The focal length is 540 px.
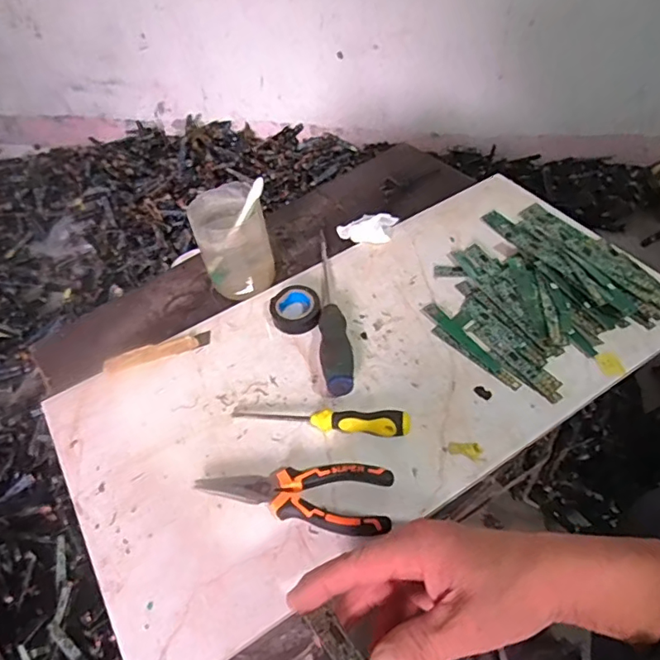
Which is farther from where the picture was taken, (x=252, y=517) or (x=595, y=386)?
(x=595, y=386)

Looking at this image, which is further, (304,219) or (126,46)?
(126,46)

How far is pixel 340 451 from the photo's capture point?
1.503 feet

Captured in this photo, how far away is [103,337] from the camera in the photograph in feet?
1.87

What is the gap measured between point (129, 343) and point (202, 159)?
92.6 centimetres

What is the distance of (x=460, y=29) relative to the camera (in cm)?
111.7

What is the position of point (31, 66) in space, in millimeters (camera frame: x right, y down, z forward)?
(-769, -679, 1386)

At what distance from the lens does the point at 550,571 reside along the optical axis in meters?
0.29

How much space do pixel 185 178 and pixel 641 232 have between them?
3.449 ft

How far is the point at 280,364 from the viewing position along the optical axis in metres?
0.52

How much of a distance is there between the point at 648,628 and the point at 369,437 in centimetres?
23.4

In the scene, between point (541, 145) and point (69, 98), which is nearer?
point (541, 145)

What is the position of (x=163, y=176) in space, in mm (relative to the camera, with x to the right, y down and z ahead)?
(-429, -395, 1383)

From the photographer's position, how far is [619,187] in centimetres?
115.8

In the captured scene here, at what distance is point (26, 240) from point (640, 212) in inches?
55.40

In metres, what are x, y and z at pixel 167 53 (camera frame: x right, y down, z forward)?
(-0.398, -0.677, 1.316)

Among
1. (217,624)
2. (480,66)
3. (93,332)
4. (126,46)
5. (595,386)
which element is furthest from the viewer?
(126,46)

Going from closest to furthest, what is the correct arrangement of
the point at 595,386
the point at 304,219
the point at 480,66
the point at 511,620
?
the point at 511,620 → the point at 595,386 → the point at 304,219 → the point at 480,66

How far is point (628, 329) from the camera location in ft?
1.67

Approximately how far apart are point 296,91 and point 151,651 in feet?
4.03

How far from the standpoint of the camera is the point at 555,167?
118.7 centimetres

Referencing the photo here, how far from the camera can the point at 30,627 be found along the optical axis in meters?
0.74

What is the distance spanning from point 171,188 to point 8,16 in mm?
551
